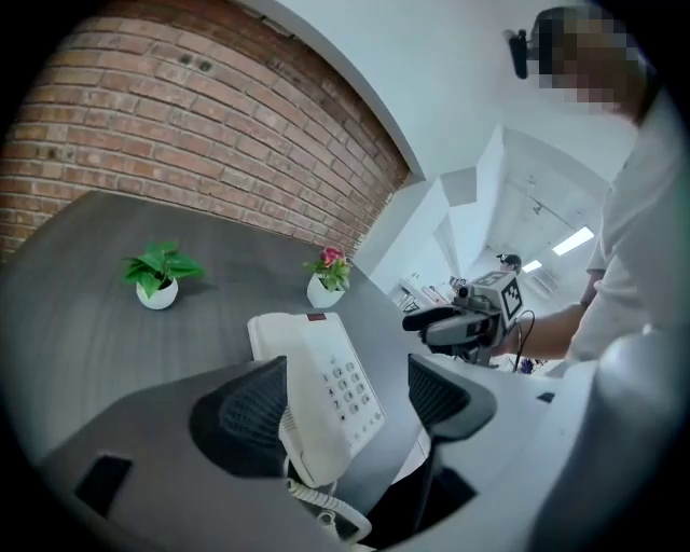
Q1. How far is the phone at x=322, y=377 away from the spot at x=314, y=402?
A1. Roughly 3.9 cm.

Q2. Find the depth of the phone at x=322, y=377.
A2. About 18.5 cm from the camera.

Q3. I need the actual distance from the spot at x=245, y=209 to the spot at x=279, y=302, not the on-screen one.
A3. Estimated: 43.1 cm.

Q4. Does the spot at x=266, y=249 or the spot at x=438, y=317 sit farther from the camera?
A4. The spot at x=266, y=249 is deeper.

Q5. Report the depth value at the spot at x=245, y=209.
A5. Maybe 52.9 cm.

